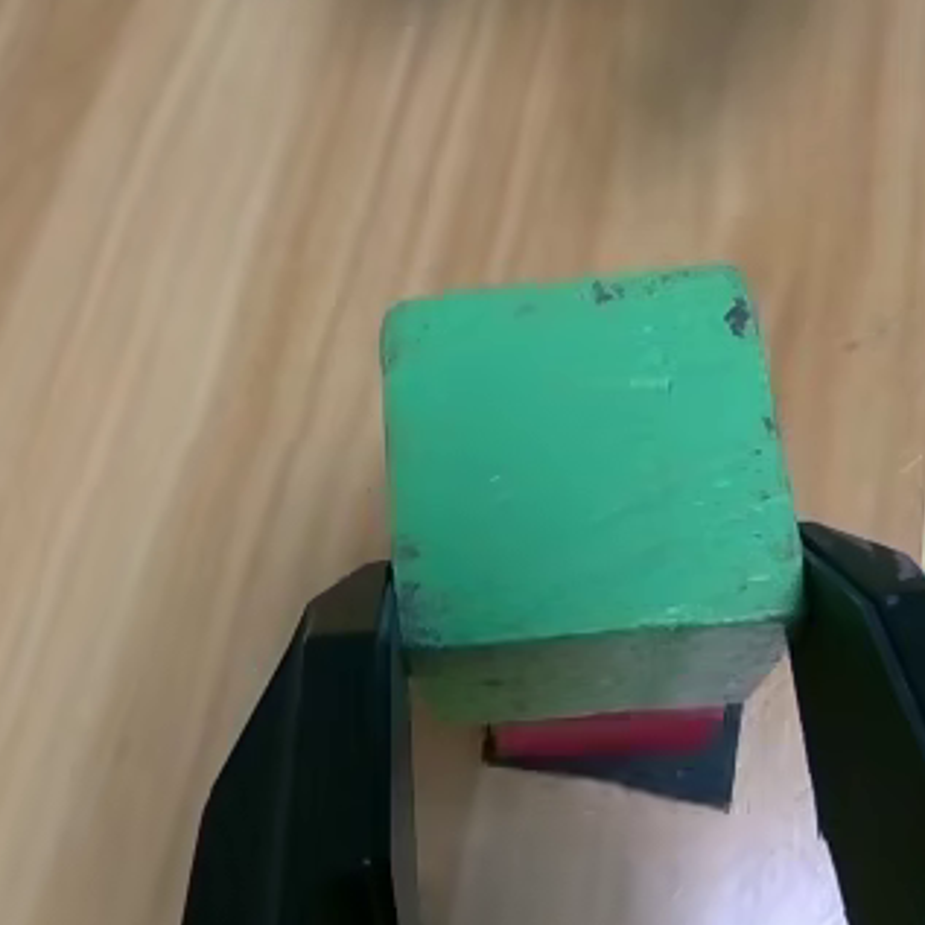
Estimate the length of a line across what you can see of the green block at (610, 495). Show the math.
Physical size ~ 4.1 cm
Opposite edges: (392, 517), (787, 478)
Size in pixels = sqrt((787 - 392)**2 + (517 - 478)**2) = 397 px
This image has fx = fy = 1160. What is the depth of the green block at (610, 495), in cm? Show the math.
Depth = focal length * physical size / size in pixels = 1160 * 4.1 / 397 = 12.0 cm
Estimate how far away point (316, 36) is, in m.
0.30
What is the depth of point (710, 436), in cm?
12.0
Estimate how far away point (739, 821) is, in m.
0.22
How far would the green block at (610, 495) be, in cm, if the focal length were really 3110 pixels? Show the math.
Depth = focal length * physical size / size in pixels = 3110 * 4.1 / 397 = 32.1 cm
